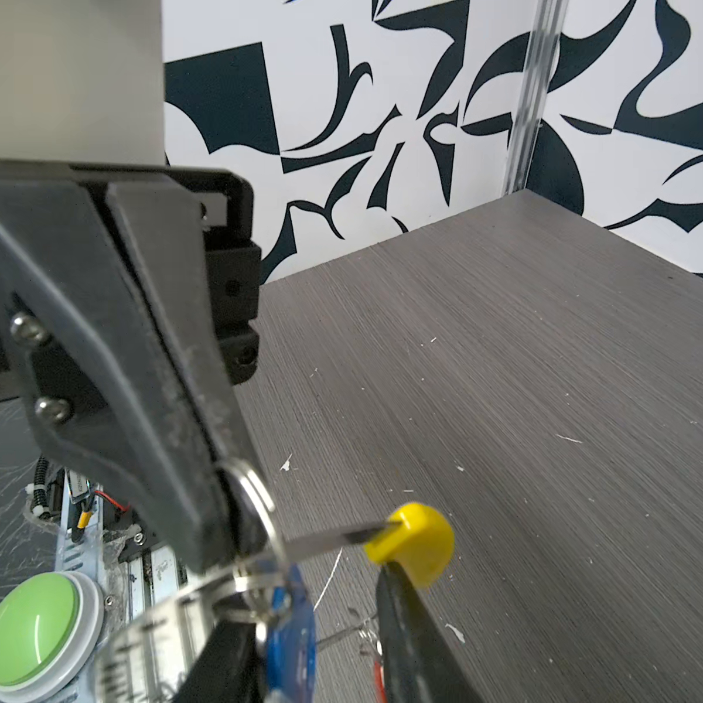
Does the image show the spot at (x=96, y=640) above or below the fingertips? below
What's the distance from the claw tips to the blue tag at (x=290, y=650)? 2.9 centimetres
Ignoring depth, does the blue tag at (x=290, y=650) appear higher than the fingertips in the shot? no
